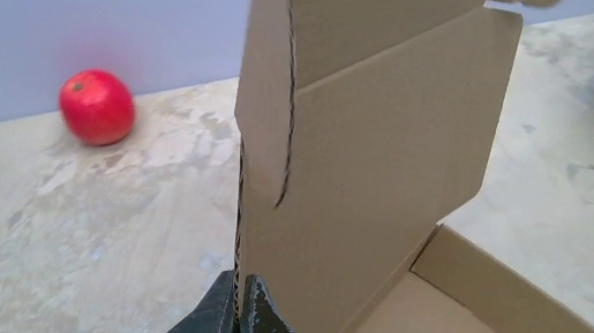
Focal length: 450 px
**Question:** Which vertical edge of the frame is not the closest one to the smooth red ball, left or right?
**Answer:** right

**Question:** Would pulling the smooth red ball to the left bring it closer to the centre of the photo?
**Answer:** no

